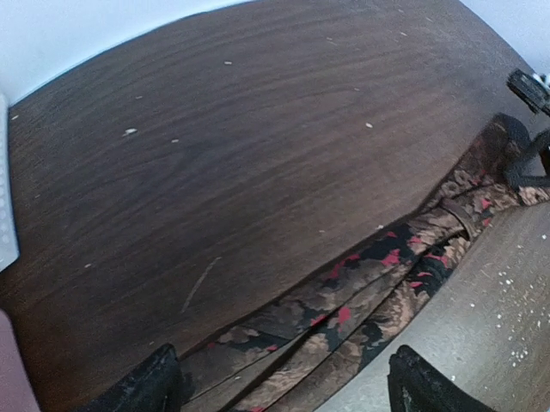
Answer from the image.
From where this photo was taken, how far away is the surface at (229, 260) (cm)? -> 23
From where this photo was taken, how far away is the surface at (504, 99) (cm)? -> 34
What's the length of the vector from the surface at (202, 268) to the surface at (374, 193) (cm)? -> 17
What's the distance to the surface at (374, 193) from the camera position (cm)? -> 26
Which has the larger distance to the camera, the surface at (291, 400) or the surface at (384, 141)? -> surface at (384, 141)
